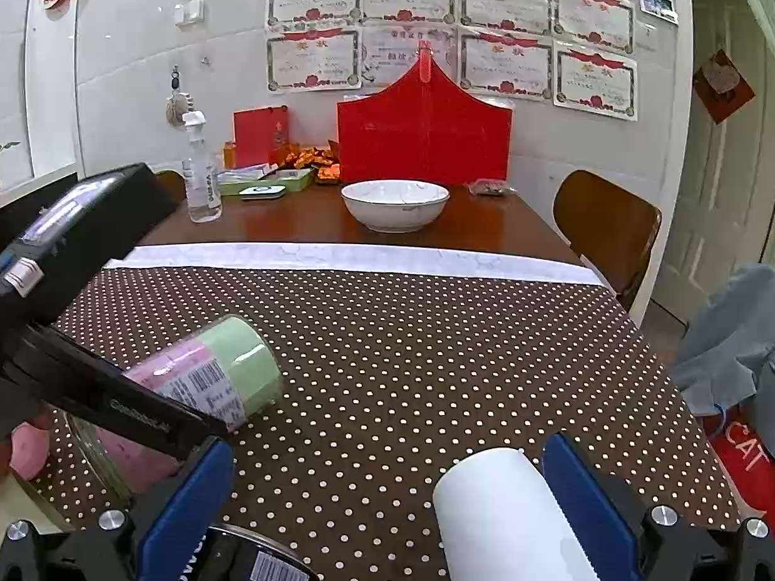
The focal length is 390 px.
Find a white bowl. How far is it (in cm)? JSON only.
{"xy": [387, 206], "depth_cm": 52.4}
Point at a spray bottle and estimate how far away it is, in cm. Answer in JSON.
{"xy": [200, 166], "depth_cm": 61.5}
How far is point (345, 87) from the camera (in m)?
0.94
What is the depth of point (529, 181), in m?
1.04
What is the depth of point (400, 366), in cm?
30.5
